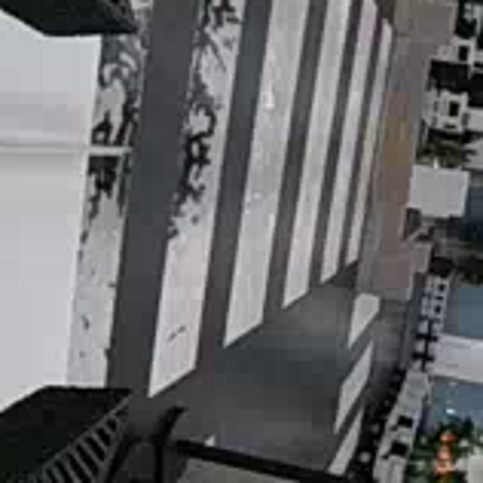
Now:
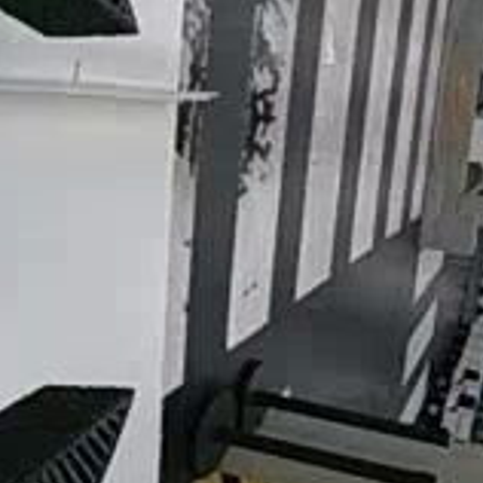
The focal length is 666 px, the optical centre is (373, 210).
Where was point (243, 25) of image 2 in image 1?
[179, 68]
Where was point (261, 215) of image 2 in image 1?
[191, 258]
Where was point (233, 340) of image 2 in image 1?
[157, 386]
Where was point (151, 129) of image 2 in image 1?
[60, 176]
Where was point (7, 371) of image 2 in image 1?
out of view
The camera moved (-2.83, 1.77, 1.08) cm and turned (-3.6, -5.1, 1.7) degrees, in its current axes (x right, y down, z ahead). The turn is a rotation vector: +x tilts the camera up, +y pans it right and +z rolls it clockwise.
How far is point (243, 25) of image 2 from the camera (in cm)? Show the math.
In image 1: (179, 68)
Lens distortion: small
Corrected for the turn = (179, 68) rotated by (3.6, 5.1, -1.7) degrees = (235, 32)
Disparity in x = 235 - 243 = -8 px, too small to triangulate
Depth by eye ≈ 234.9 cm
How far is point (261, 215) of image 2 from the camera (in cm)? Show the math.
In image 1: (191, 258)
Lens distortion: small
Corrected for the turn = (191, 258) rotated by (3.6, 5.1, -1.7) degrees = (255, 220)
Disparity in x = 255 - 261 = -6 px, too small to triangulate
Depth by eye ≈ 276.4 cm
